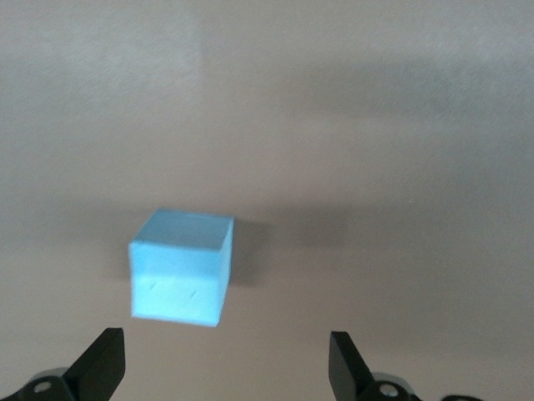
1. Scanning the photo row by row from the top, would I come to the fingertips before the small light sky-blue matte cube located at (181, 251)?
no
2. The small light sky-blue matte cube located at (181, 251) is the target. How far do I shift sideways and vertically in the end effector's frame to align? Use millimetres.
32 mm to the left / 37 mm up
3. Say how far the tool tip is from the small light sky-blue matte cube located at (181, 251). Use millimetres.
76 mm
